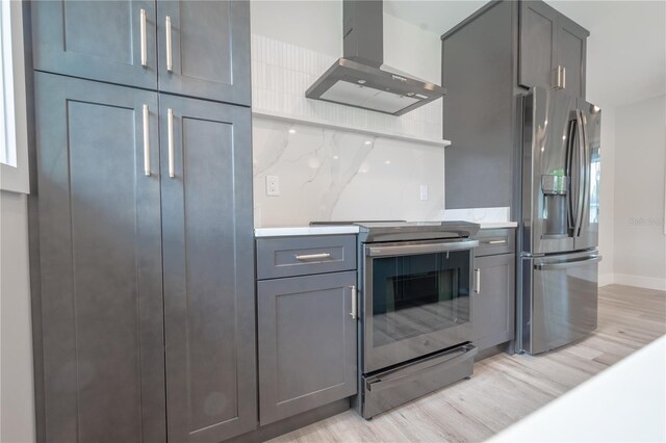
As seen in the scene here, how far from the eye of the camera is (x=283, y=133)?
188cm

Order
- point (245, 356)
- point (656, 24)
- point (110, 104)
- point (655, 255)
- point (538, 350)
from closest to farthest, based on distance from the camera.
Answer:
1. point (110, 104)
2. point (245, 356)
3. point (538, 350)
4. point (656, 24)
5. point (655, 255)

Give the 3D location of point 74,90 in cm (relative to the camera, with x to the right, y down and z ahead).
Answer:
(-86, -43, 93)

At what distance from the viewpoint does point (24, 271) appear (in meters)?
0.87

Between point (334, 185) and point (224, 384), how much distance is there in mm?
1385

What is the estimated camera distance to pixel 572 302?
215 cm

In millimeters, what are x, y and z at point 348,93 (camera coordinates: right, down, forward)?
(101, -860, 1875)

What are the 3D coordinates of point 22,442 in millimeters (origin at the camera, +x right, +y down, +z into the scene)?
(-937, 667, 845)

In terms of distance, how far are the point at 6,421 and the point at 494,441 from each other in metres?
1.22

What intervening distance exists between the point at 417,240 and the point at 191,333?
1.13 m

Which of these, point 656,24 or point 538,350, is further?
point 656,24

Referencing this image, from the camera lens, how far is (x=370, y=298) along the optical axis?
138cm

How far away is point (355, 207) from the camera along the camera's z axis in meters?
2.14

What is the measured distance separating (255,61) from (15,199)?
55.6 inches

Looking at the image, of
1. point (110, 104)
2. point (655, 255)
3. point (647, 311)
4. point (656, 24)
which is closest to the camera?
point (110, 104)

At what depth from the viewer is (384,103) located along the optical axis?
2041 millimetres

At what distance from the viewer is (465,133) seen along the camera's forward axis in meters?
2.34

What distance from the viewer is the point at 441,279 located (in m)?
1.65

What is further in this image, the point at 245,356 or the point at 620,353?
the point at 620,353

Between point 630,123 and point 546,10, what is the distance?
3.24 m

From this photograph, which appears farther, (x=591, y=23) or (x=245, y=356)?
(x=591, y=23)

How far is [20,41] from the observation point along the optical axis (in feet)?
2.85

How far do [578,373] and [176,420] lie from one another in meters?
2.32
